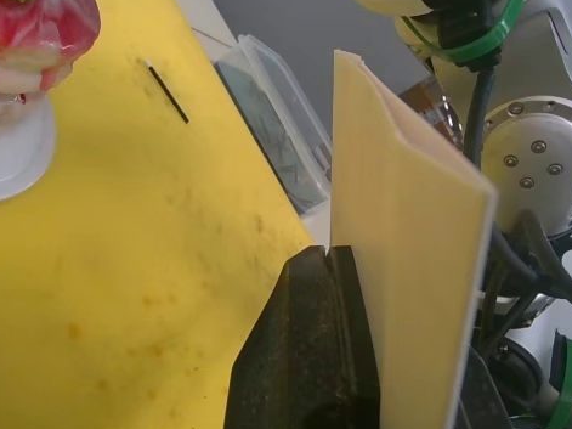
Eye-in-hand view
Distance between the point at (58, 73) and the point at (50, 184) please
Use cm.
roughly 5.7 centimetres
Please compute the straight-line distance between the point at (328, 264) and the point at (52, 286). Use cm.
roughly 14.3 centimetres
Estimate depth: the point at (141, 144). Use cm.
roughly 29.2 centimetres
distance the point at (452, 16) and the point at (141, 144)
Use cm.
roughly 20.2 centimetres
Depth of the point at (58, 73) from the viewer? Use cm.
roughly 17.1 centimetres
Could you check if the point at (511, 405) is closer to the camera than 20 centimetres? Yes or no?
no
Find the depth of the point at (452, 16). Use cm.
roughly 14.7 centimetres
